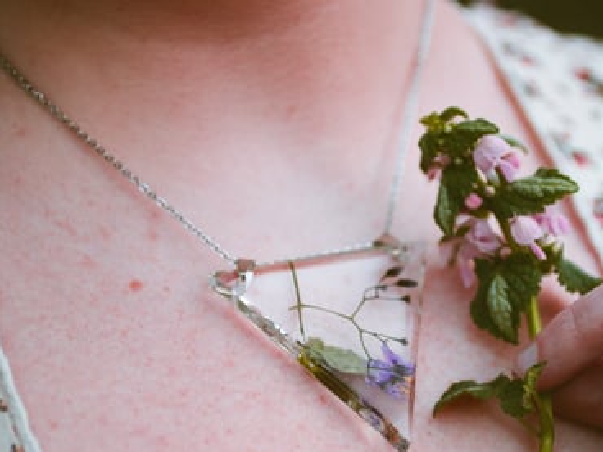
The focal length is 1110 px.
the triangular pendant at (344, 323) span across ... 4.7 centimetres
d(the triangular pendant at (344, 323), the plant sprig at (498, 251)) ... 3.8 centimetres
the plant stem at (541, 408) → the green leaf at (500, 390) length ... 1.0 centimetres
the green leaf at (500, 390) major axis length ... 2.1 centimetres
